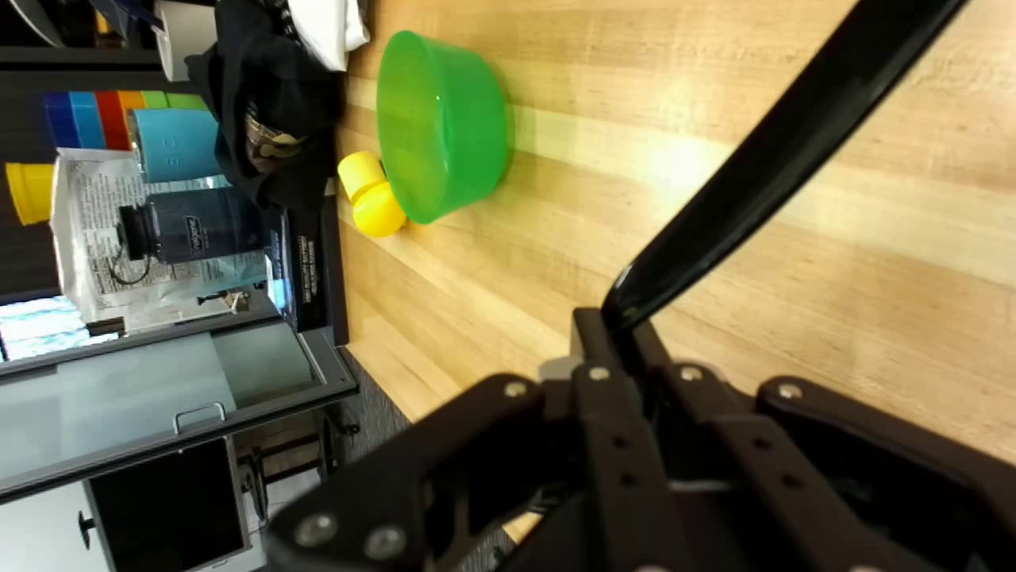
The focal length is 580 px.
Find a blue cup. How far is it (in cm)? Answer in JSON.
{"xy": [179, 144], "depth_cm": 67.2}
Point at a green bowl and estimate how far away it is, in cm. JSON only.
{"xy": [483, 131], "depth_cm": 34.4}
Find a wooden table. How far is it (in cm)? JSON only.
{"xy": [889, 310], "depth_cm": 20.7}
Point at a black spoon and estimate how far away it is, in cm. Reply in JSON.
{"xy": [761, 187], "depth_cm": 11.2}
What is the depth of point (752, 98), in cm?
23.3
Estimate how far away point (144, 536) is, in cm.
343.7
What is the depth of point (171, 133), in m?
0.67
